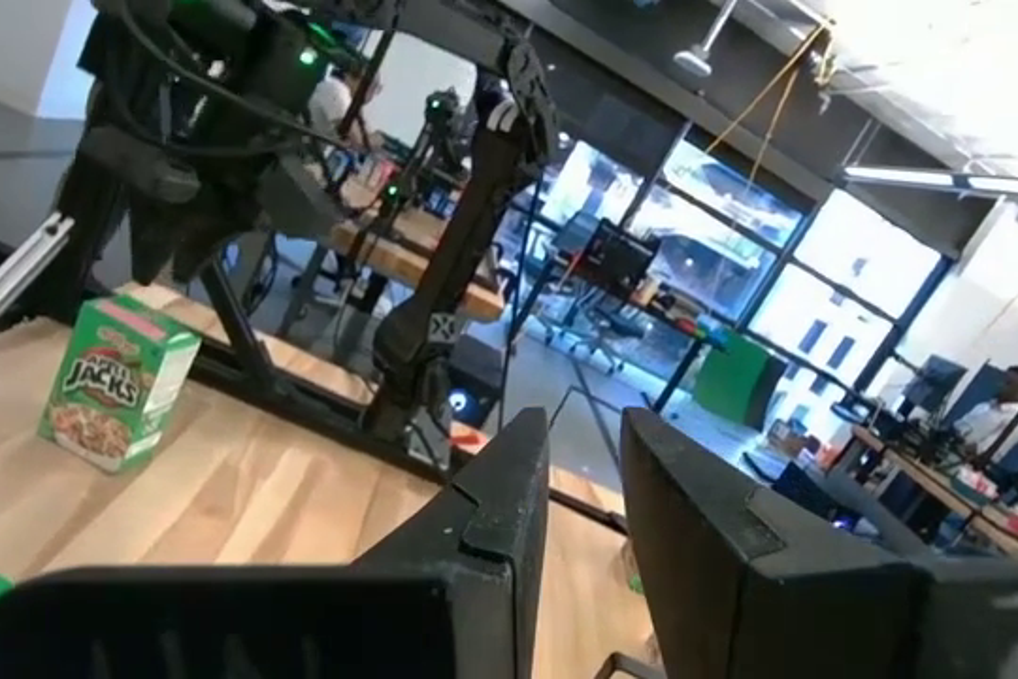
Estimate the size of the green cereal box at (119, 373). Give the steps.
True size ≈ 12.6 cm
Opposite edges: (84, 456), (148, 309)
Size in the image = √((148 − 84)² + (456 − 309)²) = 160 px
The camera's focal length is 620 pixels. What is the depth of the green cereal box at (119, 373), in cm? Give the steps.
Distance = focal length × true size / size in the image = 620 × 12.6 / 160 = 48.8 cm
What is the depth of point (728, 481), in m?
0.08
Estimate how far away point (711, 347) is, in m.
4.55
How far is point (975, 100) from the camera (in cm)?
372.0
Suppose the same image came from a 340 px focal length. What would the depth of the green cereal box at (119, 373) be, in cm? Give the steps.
Distance = focal length × true size / size in the image = 340 × 12.6 / 160 = 26.8 cm
